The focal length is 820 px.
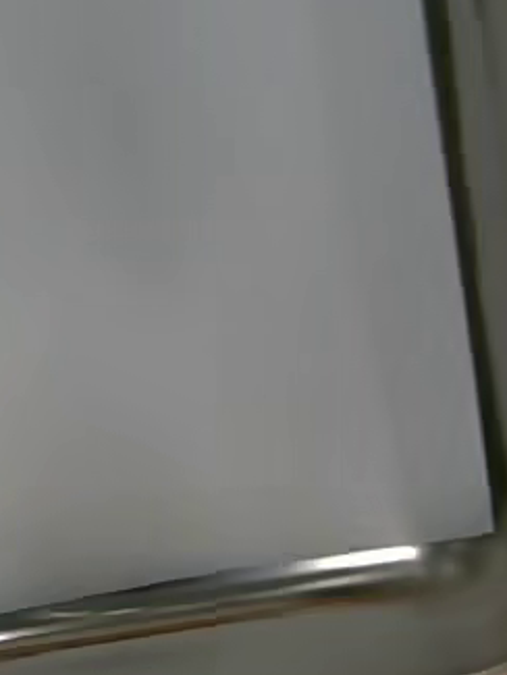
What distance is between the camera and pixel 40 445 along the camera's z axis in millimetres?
184

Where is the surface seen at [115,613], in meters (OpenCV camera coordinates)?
(-0.033, 0.067, 0.194)

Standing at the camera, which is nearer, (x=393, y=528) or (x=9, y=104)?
(x=9, y=104)

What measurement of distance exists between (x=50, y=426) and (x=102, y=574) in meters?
0.040

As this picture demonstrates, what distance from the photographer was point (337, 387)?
0.609ft

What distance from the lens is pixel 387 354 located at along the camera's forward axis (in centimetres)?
18.4

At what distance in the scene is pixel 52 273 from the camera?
0.174m

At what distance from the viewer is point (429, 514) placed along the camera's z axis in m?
0.195

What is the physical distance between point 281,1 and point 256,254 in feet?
0.166

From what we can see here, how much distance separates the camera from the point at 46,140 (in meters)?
0.167

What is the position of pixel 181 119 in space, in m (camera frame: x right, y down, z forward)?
(-0.015, -0.045, 0.168)

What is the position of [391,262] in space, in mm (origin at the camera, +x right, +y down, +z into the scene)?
(29, -16, 179)

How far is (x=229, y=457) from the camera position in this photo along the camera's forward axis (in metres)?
0.188

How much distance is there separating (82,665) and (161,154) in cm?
11.7

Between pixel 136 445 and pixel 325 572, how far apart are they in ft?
0.177

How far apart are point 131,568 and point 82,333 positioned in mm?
59

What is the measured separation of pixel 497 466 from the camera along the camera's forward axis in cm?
18.8

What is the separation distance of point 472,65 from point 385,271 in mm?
44

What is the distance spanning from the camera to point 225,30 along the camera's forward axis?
0.165 m

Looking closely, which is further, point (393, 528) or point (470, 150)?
point (393, 528)
